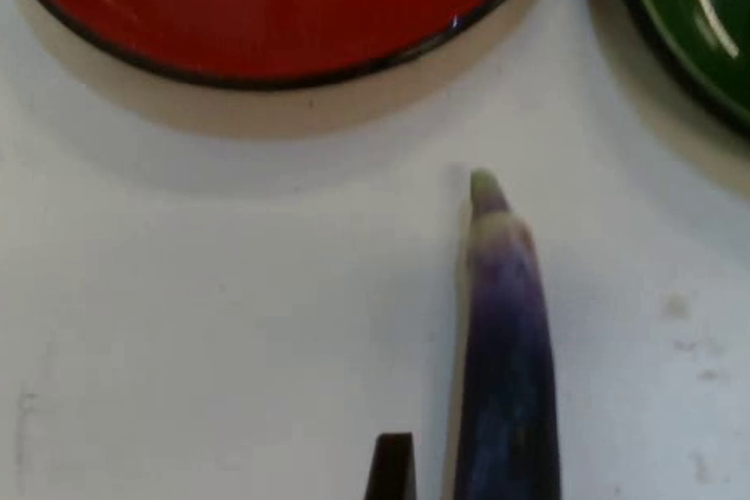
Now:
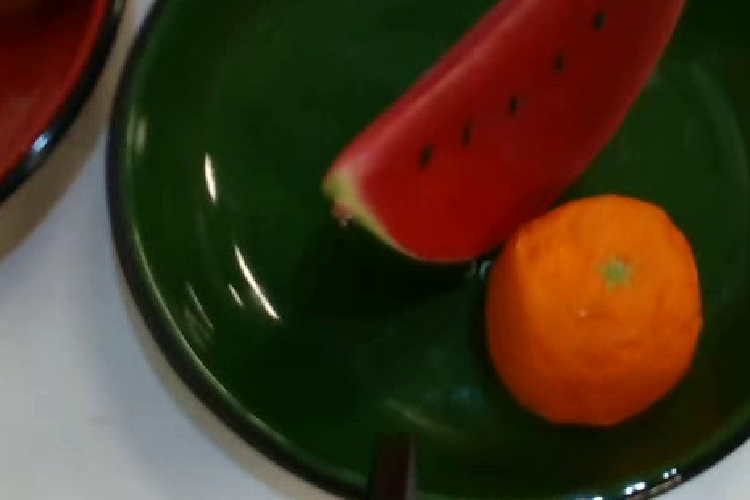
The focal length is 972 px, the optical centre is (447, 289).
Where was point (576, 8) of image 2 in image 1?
out of view
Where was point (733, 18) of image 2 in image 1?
out of view
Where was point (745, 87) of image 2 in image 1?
out of view
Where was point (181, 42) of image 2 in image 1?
out of view
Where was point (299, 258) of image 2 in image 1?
[749, 17]
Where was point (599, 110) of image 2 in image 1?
out of view
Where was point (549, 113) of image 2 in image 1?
out of view
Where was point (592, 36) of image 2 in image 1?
out of view
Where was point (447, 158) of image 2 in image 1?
out of view
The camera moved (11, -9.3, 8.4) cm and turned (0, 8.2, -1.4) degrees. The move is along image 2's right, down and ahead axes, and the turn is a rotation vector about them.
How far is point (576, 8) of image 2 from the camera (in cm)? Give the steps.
Match in image 1: out of view, so can't triangulate
Depth ≈ 25.9 cm
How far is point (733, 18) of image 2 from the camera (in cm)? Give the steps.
Match in image 1: out of view, so can't triangulate
Depth ≈ 32.7 cm
